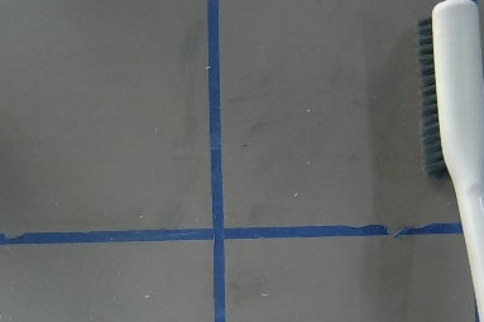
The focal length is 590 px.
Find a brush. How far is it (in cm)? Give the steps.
Location: (466, 152)
Opposite edges: (439, 3), (476, 301)
Apparent size = sqrt((476 - 439)^2 + (301 - 3)^2) = 300 px
Physical size: about 24.1 cm
Depth = focal length * physical size / apparent size = 590 * 24.1 / 300 = 47.4 cm
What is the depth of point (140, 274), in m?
0.52
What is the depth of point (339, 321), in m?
0.53
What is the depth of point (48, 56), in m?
0.52
